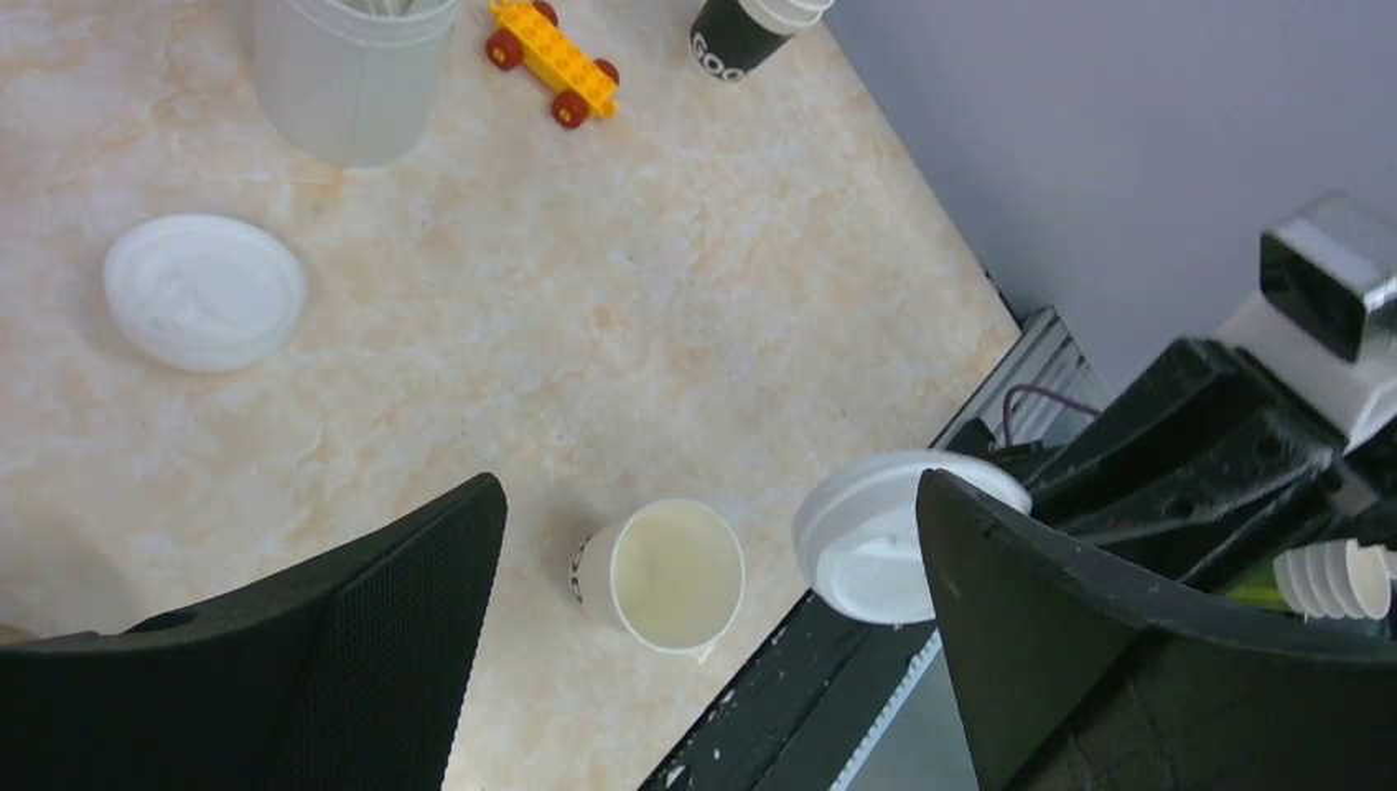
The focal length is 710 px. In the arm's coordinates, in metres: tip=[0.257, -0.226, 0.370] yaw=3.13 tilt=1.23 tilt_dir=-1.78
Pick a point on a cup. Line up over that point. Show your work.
Cup: pixel (656, 567)
Spot straight below the gripper: (440, 577)
Offset right in the picture ~ 0.136 m
Offset up in the picture ~ 0.010 m
Picture right, in the arm's axes = (cos(yaw), sin(yaw)) = (cos(3.13), sin(3.13)) = (-1.000, 0.012)
Picture up, in the arm's axes = (-sin(yaw), cos(yaw)) = (-0.012, -1.000)
Move = offset right * picture right + offset up * picture up = 0.136 * (-1.000, 0.012) + 0.010 * (-0.012, -1.000) = (-0.136, -0.008) m
New position = tip + move = (0.257, -0.226) + (-0.136, -0.008) = (0.121, -0.234) m
Distance to move = sqrt((-0.136)**2 + (-0.008)**2) = 0.136 m
Already lined up (within 0.02 m)? 0.136 >= 0.02, so no
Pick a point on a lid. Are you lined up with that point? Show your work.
Lid: pixel (206, 279)
Spot straight below the gripper: (440, 577)
Offset right in the picture ~ -0.150 m
Offset up in the picture ~ 0.157 m
Picture right, in the arm's axes = (cos(yaw), sin(yaw)) = (cos(3.13), sin(3.13)) = (-1.000, 0.012)
Picture up, in the arm's axes = (-sin(yaw), cos(yaw)) = (-0.012, -1.000)
Move = offset right * picture right + offset up * picture up = -0.150 * (-1.000, 0.012) + 0.157 * (-0.012, -1.000) = (0.148, -0.159) m
New position = tip + move = (0.257, -0.226) + (0.148, -0.159) = (0.405, -0.385) m
Distance to move = sqrt(0.148**2 + (-0.159)**2) = 0.217 m
Lined up (within 0.02 m)? 0.217 >= 0.02, so no
